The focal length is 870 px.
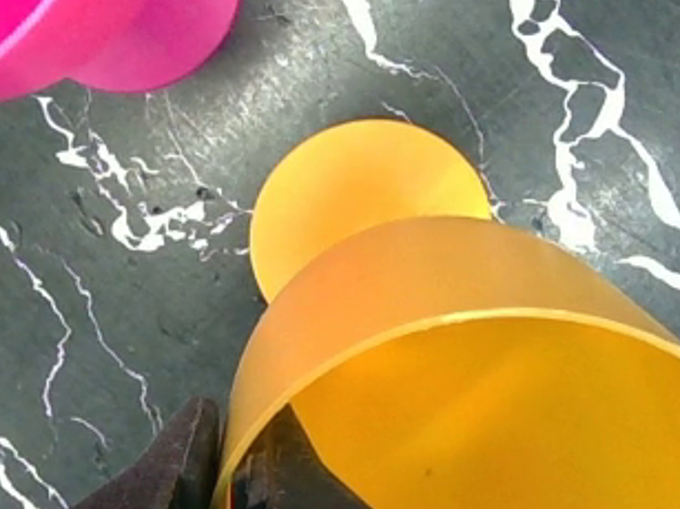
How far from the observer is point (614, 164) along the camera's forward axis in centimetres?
27.8

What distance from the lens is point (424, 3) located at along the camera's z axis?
26.9cm

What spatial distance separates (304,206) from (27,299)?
0.100 meters

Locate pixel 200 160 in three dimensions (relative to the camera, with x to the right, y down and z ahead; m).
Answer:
(-0.045, -0.030, 0.277)

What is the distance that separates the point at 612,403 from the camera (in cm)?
16.0

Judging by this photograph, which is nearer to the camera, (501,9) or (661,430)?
(661,430)

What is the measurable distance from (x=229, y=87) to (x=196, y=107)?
1.2 cm

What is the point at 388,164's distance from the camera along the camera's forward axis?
0.876 ft

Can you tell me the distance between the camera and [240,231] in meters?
0.282

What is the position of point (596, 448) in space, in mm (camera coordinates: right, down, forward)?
(47, 36, 162)

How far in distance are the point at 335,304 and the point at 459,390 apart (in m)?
0.070

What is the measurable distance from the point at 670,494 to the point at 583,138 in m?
0.155

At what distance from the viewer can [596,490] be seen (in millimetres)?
159

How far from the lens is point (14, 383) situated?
291mm

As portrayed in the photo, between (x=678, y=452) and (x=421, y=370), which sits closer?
(x=678, y=452)

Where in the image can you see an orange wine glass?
[519,395]

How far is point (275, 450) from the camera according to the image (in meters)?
0.112

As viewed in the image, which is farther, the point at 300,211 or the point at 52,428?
the point at 52,428
